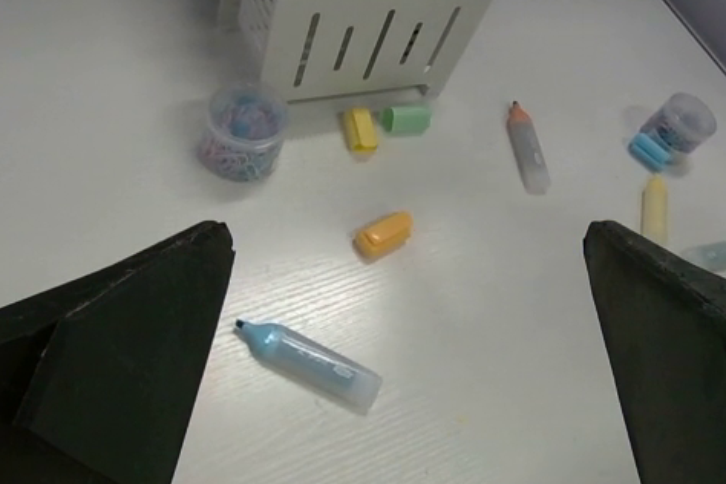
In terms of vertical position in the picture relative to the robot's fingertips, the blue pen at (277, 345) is further down.
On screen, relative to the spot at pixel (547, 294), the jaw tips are higher.
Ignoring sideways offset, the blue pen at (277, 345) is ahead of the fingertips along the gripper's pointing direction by 7.1 cm.
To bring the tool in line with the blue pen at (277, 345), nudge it left.
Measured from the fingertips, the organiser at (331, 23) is 31.6 cm away.
